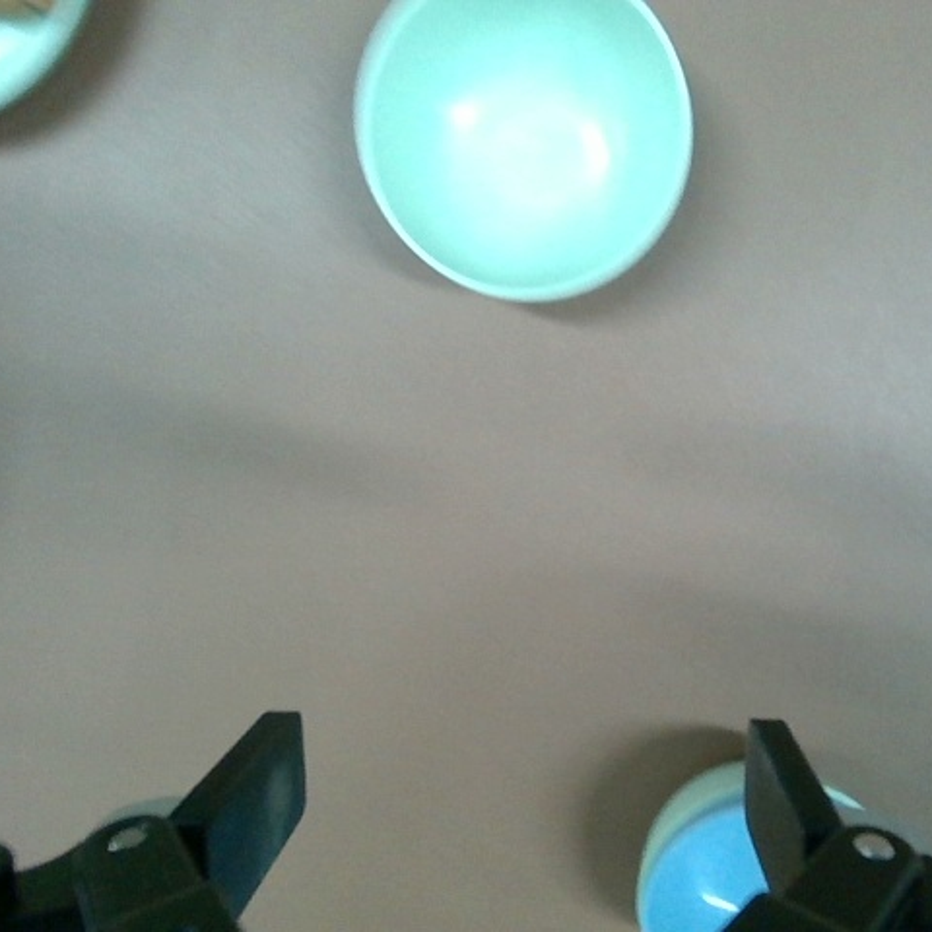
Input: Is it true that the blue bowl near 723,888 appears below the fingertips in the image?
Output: Yes.
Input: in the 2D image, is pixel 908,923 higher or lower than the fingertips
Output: Lower.
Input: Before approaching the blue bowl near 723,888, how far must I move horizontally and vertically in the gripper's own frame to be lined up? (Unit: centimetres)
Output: Right: 9.3 centimetres, down: 18.7 centimetres.
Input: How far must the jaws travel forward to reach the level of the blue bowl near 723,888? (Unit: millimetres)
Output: 233 millimetres.
